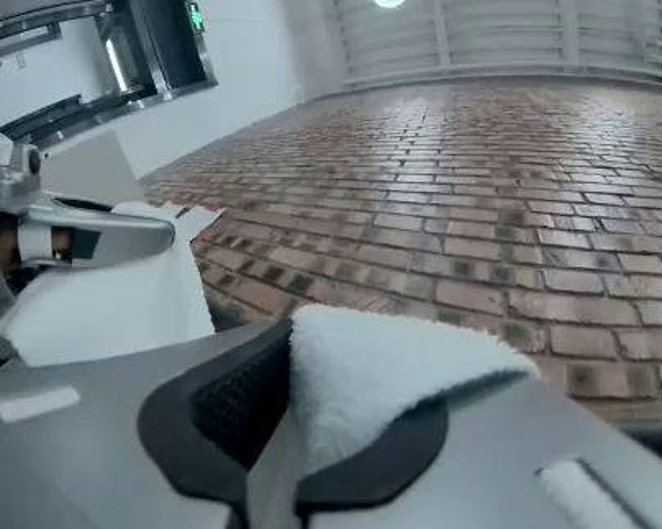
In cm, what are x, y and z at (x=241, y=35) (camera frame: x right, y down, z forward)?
(-101.4, -264.8, 198.4)

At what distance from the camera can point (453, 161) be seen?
2.267 feet

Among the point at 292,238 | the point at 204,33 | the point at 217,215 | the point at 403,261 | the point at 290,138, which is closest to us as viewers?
the point at 403,261

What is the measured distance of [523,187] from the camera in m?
0.52

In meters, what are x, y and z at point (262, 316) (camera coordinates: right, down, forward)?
(-0.117, 0.095, 0.432)

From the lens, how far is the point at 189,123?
1.89m

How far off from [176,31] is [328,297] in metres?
2.97

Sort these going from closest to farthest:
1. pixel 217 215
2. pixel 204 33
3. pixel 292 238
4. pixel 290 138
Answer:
pixel 292 238 → pixel 217 215 → pixel 290 138 → pixel 204 33

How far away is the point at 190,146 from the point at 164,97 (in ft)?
1.80

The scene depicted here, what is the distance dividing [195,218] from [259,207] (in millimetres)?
264

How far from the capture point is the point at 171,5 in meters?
1.31

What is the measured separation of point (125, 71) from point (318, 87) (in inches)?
101.43

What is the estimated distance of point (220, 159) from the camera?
138.0 centimetres

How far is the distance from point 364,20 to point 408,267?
3684 mm

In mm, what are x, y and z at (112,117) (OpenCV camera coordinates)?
(-1845, -1149, 1359)

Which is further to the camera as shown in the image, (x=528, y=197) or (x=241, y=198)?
(x=241, y=198)

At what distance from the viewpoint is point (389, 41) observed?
238.3 centimetres

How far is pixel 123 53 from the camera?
1.24 meters

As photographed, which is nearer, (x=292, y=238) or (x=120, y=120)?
(x=292, y=238)

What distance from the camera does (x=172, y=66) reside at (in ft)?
5.26

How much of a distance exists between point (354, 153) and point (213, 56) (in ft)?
7.78

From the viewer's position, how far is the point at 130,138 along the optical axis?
153.8 centimetres

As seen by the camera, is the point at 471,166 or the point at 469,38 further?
the point at 469,38
